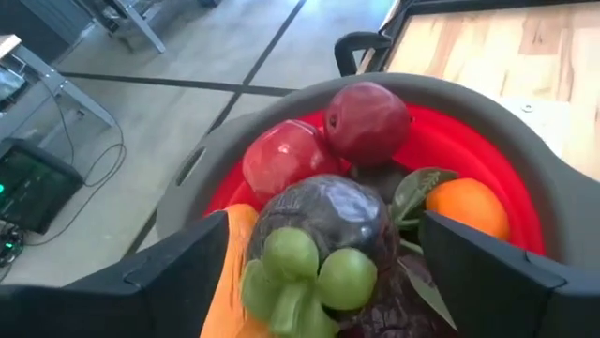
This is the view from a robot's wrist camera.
If the gripper slid straight sideways into the small orange fruit @ 461,200, which side of the small orange fruit @ 461,200, as the camera sees it, would not take the hit, left or right? Format: JSON
Answer:
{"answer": "right"}
If the red fruit @ 367,118 were stacked directly on top of the small orange fruit @ 461,200, which way would the red fruit @ 367,118 have to shift sideways in the image: left or right? Format: JSON
Answer:
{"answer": "right"}
